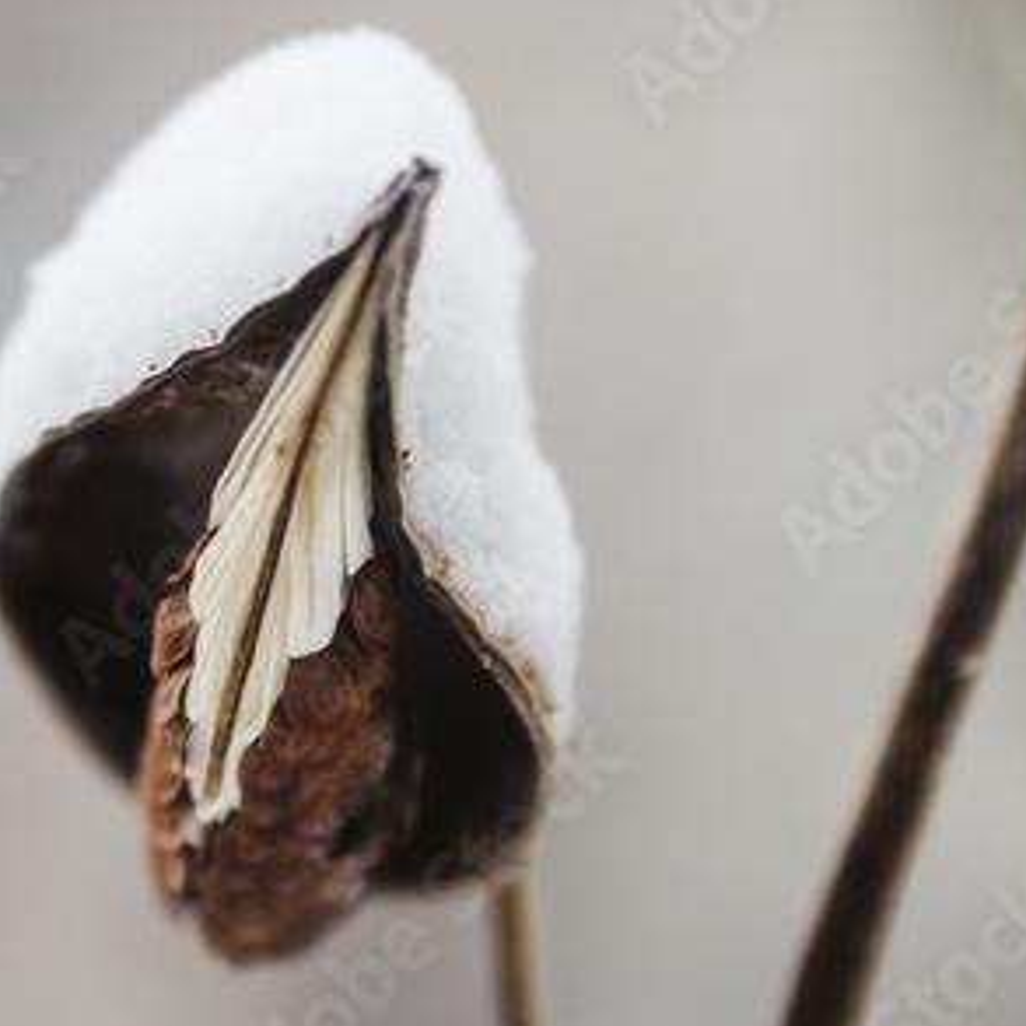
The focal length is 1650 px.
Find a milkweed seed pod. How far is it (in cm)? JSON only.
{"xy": [295, 495], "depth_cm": 13.1}
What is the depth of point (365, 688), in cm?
14.2
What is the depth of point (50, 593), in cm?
16.2
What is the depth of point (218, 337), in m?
0.131
